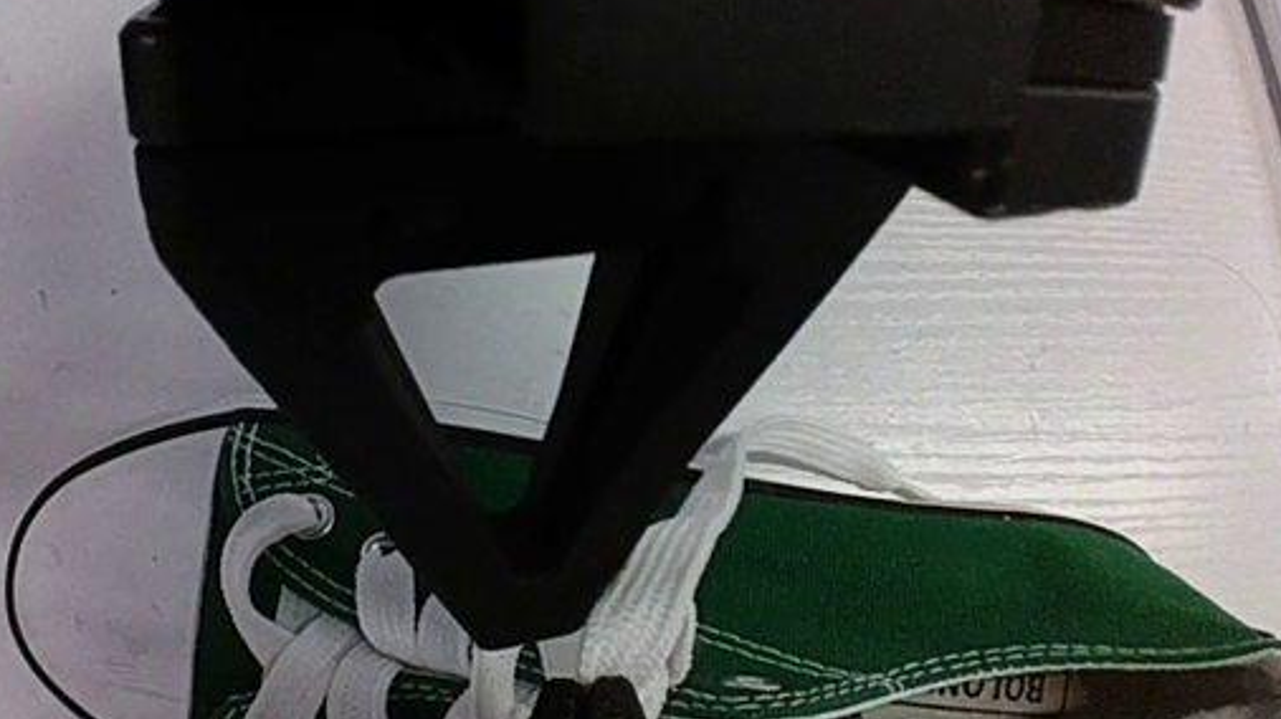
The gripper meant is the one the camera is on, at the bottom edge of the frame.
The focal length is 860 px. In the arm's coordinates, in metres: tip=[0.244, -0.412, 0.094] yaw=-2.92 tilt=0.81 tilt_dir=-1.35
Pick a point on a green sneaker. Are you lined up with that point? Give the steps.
Green sneaker: pixel (884, 664)
Where the gripper would land if lowered vertically: (602, 647)
Gap right in the image ~ 0.049 m
Gap up in the image ~ -0.002 m
Image right, in the arm's axes = (cos(yaw), sin(yaw)) = (cos(-2.92), sin(-2.92)) = (-0.976, -0.220)
Image up, in the arm's axes = (-sin(yaw), cos(yaw)) = (0.220, -0.976)
Move = gap right * image right + gap up * image up = 0.049 * (-0.976, -0.220) + (-0.002) * (0.220, -0.976) = (-0.048, -0.009) m
Target = tip + move = (0.244, -0.412) + (-0.048, -0.009) = (0.196, -0.421) m
Length of the move = sqrt((-0.048)**2 + (-0.009)**2) = 0.049 m
Lined up (within 0.02 m)? 0.049 >= 0.02, so no
